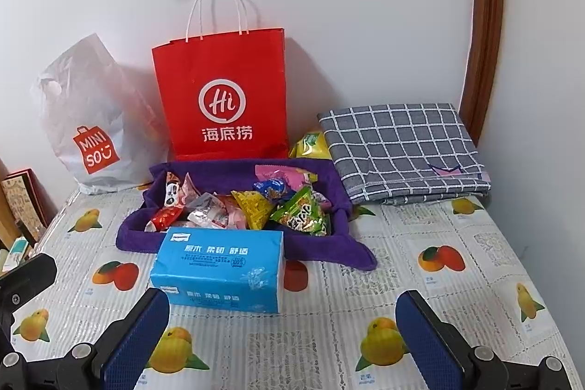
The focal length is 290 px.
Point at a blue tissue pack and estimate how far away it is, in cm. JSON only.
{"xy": [232, 269], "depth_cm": 30.9}
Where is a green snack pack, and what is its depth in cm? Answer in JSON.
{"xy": [301, 213], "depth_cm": 40.2}
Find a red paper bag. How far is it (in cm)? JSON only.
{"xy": [221, 85], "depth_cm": 44.8}
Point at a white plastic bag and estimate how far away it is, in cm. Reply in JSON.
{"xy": [100, 127], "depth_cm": 43.1}
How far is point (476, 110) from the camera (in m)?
0.561
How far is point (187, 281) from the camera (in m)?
0.306
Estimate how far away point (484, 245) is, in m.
0.389
